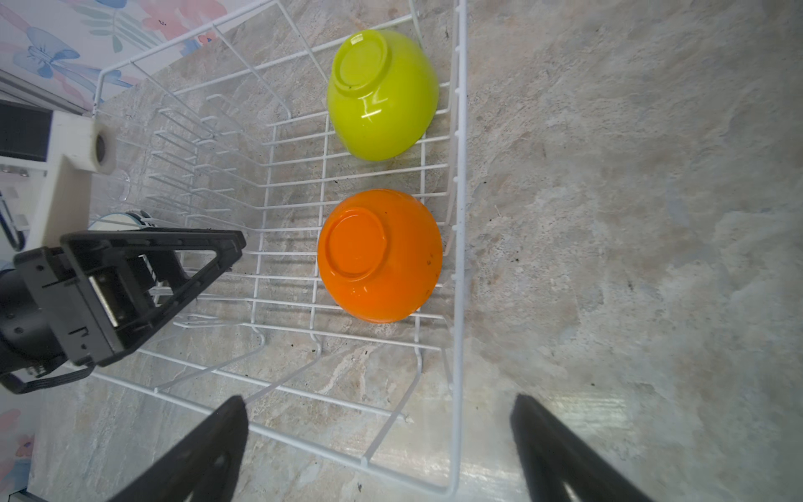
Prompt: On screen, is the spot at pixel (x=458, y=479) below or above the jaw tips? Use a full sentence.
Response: The spot at pixel (x=458, y=479) appears below the jaw tips in the photo.

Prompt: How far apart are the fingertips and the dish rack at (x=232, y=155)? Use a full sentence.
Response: The distance separating the dish rack from the fingertips is 42.1 cm.

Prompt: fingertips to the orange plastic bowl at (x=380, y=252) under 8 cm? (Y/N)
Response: N

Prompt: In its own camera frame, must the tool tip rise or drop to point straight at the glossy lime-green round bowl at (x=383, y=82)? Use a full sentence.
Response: To line up on the glossy lime-green round bowl at (x=383, y=82), the camera view shows the gripper should go up.

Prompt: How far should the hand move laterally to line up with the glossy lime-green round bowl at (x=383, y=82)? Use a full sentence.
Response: Centering the tool tip on the glossy lime-green round bowl at (x=383, y=82) calls for a sideways translation of 0.6 cm right.

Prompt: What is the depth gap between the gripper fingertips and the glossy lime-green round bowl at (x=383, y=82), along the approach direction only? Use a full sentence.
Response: Along the gripper's pointing direction, the glossy lime-green round bowl at (x=383, y=82) lies ahead of the fingertips by 20.4 cm.

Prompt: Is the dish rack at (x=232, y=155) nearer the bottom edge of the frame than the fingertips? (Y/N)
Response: N.

